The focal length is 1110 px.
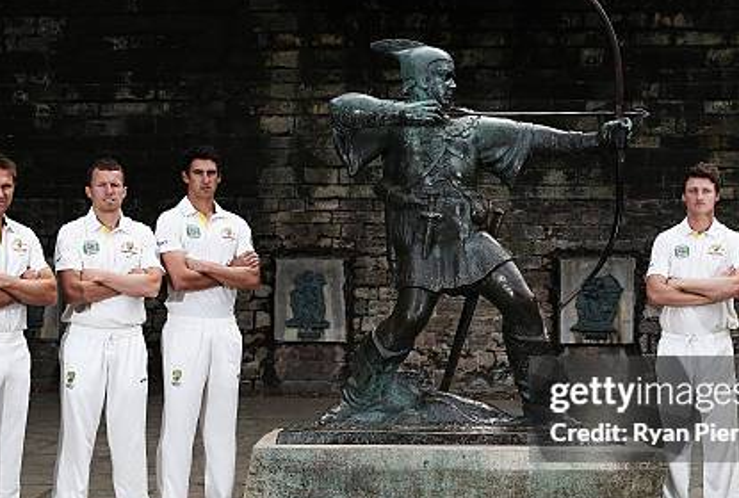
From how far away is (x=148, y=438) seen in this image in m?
8.81

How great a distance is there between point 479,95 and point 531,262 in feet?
6.01

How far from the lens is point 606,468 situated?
4672 millimetres

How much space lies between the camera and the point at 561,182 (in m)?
11.5

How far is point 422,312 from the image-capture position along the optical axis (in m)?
5.05

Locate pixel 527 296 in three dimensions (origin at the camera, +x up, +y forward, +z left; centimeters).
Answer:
(-21, 501, -72)

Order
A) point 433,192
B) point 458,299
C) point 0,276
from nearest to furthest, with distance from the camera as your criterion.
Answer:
point 0,276 → point 433,192 → point 458,299

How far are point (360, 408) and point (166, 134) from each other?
7331mm

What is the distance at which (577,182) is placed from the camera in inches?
454

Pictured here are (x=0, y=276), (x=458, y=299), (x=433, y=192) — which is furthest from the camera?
(x=458, y=299)

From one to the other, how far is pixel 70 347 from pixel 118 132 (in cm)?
752

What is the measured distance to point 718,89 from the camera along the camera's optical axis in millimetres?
11381

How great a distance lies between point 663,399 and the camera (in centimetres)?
497

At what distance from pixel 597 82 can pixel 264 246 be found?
3.86 meters

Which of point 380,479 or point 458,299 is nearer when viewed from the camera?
point 380,479

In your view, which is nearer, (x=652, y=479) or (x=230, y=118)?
(x=652, y=479)

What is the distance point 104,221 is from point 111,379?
67 cm

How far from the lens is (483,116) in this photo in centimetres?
516

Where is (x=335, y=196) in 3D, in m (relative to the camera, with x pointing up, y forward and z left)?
(0.55, 11.70, 0.35)

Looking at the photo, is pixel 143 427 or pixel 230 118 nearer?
pixel 143 427

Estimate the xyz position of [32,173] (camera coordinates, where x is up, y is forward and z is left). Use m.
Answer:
(0.79, 11.86, 3.51)

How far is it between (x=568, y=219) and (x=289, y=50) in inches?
135

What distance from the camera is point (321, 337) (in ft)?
37.7
